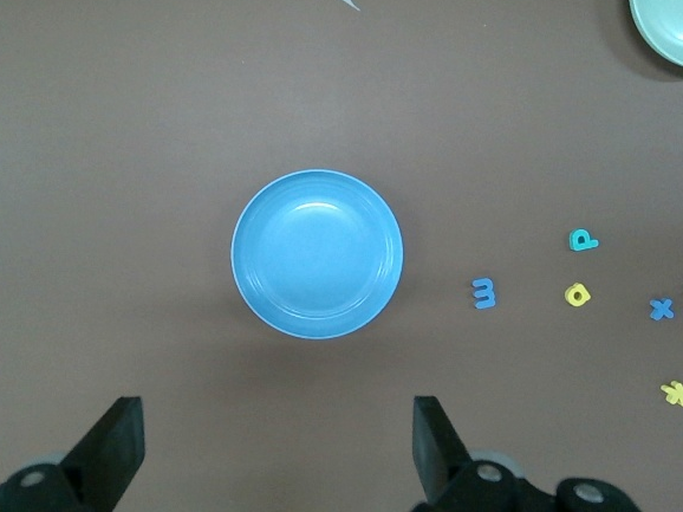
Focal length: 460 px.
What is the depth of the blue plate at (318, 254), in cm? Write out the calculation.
Real size ≈ 20.0 cm
Opposite edges: (231, 254), (403, 254)
Size in pixels = 403 - 231 = 172 px
Distance = focal length * real size / size in pixels = 460 * 20.0 / 172 = 53.5 cm
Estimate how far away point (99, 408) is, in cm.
57.2
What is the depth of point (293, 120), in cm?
54.2
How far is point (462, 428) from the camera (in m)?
0.58
